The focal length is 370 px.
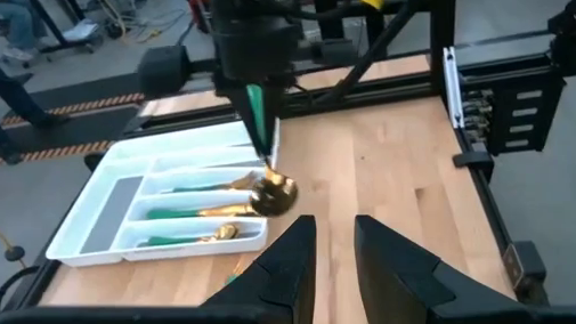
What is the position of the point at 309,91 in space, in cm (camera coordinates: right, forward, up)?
(5.0, 84.7, 15.9)

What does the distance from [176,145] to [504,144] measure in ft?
2.379

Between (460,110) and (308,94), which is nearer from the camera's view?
(460,110)

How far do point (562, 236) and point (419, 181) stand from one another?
110.3 cm

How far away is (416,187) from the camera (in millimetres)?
597

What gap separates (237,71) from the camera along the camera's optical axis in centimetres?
28.7

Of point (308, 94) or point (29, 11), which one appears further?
point (29, 11)

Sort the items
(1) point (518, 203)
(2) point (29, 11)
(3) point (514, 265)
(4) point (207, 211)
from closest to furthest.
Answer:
(3) point (514, 265)
(4) point (207, 211)
(1) point (518, 203)
(2) point (29, 11)

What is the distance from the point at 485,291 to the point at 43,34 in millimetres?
5357

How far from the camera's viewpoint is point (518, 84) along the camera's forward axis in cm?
72.1

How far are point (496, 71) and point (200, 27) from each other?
133.80 inches

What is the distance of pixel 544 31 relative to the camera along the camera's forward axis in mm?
2318

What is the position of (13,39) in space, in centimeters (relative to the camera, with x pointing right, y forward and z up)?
(-282.6, 390.5, 126.0)

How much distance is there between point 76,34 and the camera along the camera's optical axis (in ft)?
13.879

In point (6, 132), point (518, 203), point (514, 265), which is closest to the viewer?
point (514, 265)

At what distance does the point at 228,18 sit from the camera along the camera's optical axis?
278 millimetres

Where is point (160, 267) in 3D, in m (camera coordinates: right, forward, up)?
(-0.209, 0.608, -0.174)

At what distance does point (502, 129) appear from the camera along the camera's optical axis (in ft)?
2.583

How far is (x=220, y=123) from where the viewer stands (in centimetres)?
84.7

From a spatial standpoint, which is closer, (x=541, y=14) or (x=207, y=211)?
(x=207, y=211)

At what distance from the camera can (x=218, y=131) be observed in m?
0.781

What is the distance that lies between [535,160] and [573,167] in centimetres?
14.1

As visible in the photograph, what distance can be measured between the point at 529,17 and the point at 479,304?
313.1cm
